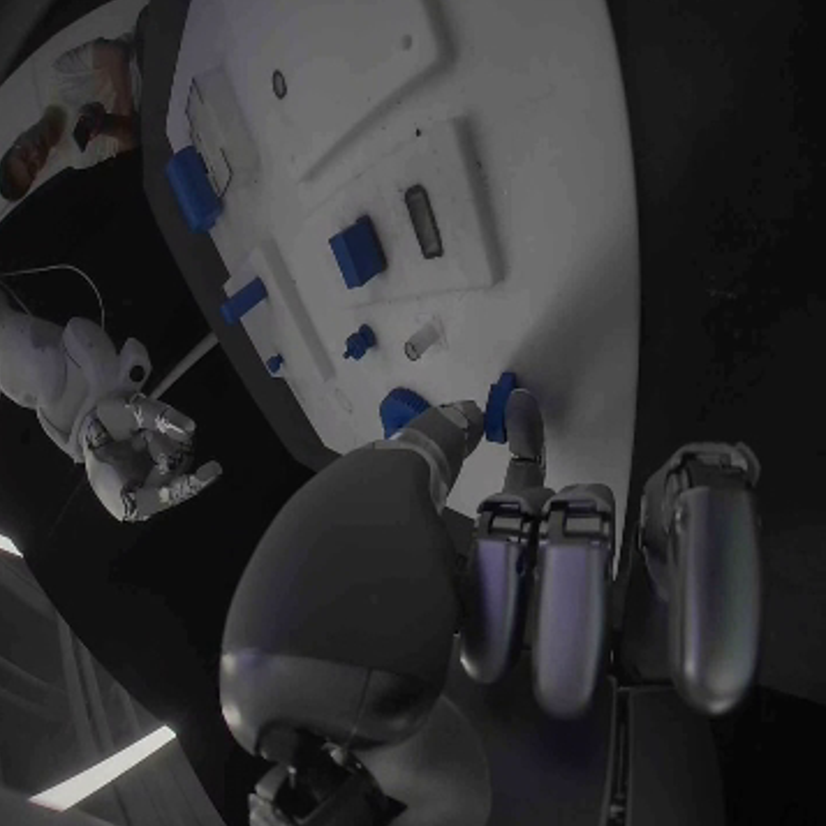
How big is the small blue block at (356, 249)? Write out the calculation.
Real size ≈ 2.1 cm
Edges: (349, 229), (369, 281)
Apparent size = sqrt((369 - 349)^2 + (281 - 229)^2) = 56 px
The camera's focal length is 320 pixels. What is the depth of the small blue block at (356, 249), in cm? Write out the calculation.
Depth = focal length * real size / apparent size = 320 * 2.1 / 56 = 12.0 cm
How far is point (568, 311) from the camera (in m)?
0.109
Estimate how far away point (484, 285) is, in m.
0.114
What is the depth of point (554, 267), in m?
0.101
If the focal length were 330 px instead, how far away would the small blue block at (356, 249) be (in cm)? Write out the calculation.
Depth = focal length * real size / apparent size = 330 * 2.1 / 56 = 12.4 cm
